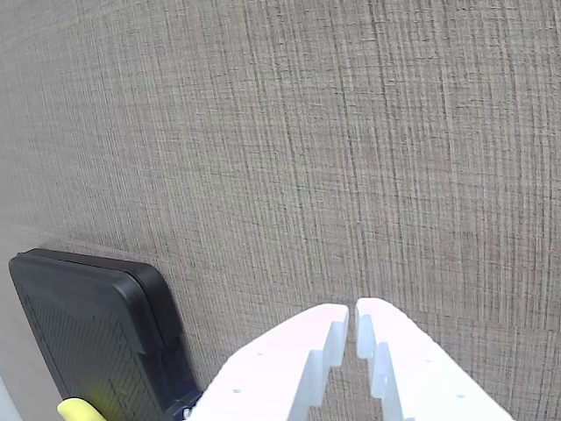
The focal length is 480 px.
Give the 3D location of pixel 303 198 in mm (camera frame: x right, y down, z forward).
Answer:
(-3, -2, 129)

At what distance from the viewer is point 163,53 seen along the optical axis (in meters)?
0.135

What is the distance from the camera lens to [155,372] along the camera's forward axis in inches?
6.19

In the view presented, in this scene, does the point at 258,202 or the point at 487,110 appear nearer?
the point at 487,110

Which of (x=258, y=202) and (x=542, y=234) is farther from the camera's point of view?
(x=258, y=202)

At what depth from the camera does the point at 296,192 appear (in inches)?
5.09

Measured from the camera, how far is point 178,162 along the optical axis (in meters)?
0.147

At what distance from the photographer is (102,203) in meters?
0.174

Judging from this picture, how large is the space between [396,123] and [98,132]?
4.52 inches

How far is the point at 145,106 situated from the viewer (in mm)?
146

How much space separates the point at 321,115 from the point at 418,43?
0.102 ft

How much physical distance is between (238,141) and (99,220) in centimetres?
8.4

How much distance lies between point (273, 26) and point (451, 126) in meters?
0.051

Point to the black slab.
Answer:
(79, 329)

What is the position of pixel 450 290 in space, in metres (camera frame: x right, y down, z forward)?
(0.034, 0.021, 0.115)

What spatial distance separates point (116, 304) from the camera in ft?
0.499

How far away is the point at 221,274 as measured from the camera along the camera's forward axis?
154 mm
